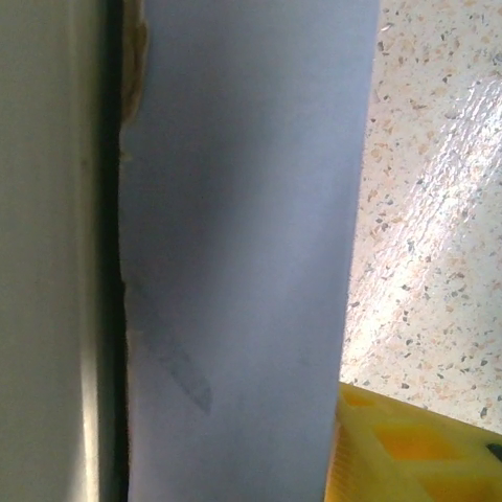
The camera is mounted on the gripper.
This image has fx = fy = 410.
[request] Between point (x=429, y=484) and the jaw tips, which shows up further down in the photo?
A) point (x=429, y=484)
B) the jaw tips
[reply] A)
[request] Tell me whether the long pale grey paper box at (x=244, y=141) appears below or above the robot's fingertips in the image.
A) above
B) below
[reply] A)
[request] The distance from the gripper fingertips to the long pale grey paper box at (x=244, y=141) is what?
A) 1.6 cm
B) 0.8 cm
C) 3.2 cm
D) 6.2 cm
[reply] D)
